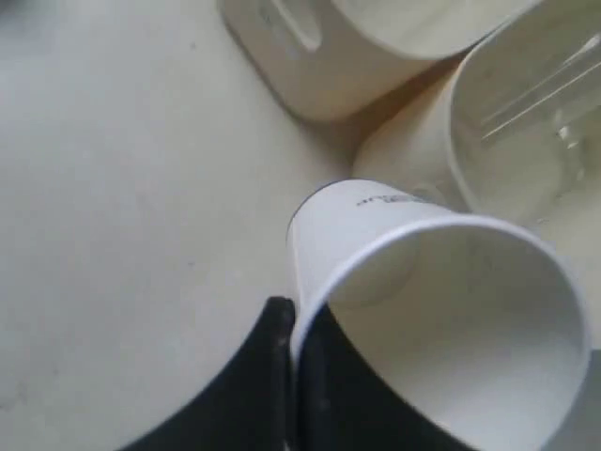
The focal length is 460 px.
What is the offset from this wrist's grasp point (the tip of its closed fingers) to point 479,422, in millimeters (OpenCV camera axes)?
(52, 30, 13)

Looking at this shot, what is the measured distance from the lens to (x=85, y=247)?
0.310 m

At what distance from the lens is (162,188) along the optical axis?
1.070 ft

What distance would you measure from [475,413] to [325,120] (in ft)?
0.782

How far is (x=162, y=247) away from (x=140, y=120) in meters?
0.090

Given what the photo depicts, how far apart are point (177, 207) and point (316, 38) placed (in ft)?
0.512

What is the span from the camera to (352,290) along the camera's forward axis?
0.582 ft

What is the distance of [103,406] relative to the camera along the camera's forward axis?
30.5 cm

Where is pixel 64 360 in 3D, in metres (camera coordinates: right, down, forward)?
(-0.151, 0.099, 0.301)

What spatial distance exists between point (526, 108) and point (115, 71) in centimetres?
34.2

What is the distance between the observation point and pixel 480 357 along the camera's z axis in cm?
14.3

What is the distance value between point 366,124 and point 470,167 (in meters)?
0.101

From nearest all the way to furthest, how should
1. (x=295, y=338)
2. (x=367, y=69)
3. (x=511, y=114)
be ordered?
(x=295, y=338), (x=367, y=69), (x=511, y=114)

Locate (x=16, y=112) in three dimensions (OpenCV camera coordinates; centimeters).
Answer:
(-18.3, -6.1, 30.3)

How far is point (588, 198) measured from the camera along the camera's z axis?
0.416 metres

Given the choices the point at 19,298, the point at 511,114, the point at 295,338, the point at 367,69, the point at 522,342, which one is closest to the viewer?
the point at 295,338

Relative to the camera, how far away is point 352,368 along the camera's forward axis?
83 millimetres

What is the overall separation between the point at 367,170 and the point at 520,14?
0.126m

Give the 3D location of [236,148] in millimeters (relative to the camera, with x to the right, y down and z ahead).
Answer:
(-47, -42, 343)

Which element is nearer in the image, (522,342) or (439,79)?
(522,342)

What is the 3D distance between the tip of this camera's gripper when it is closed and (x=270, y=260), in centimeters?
22.6

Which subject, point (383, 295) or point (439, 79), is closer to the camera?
point (383, 295)

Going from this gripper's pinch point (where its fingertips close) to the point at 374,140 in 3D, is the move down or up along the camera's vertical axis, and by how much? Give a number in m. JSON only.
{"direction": "up", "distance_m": 0.076}

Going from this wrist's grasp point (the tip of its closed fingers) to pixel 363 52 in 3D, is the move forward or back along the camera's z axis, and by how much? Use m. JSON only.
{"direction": "forward", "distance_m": 0.105}

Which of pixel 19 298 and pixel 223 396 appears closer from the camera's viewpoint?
pixel 223 396

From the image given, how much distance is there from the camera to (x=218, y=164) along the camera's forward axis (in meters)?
0.339

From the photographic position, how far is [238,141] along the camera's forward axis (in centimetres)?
34.4
